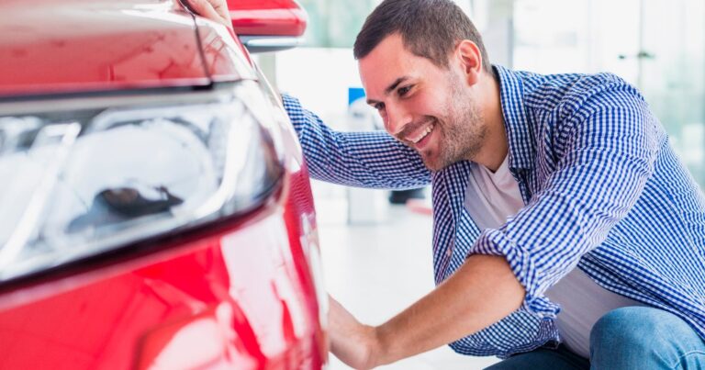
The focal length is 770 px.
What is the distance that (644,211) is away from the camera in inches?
55.9

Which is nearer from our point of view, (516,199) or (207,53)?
(207,53)

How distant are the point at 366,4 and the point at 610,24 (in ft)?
10.2

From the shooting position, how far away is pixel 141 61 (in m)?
0.58

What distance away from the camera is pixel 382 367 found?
248 centimetres

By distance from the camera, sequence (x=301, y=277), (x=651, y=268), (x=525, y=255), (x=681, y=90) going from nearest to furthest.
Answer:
1. (x=301, y=277)
2. (x=525, y=255)
3. (x=651, y=268)
4. (x=681, y=90)

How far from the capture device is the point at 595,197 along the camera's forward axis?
3.74 feet

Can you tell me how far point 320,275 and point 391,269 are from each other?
346cm

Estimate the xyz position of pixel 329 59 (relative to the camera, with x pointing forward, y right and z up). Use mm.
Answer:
(9031, -274, 1470)

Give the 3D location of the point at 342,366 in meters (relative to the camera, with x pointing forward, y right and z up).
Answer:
(2.49, -0.03, -0.59)

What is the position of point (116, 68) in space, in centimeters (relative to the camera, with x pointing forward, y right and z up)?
(57, -17, 9)

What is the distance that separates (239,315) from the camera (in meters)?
0.54

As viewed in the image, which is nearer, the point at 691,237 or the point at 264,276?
the point at 264,276

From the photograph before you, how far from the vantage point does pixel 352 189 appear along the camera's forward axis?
6.22m

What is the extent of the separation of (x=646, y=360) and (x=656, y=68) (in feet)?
17.8

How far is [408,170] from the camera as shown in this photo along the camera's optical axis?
1.74m

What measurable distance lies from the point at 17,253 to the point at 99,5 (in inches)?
10.8

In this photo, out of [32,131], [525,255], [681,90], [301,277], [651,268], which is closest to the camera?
[32,131]

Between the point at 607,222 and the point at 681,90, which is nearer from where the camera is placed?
the point at 607,222

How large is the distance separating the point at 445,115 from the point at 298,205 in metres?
0.89

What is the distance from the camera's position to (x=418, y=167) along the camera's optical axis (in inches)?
68.4

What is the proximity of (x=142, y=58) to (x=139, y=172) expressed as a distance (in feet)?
0.32

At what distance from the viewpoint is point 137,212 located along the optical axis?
0.54 meters
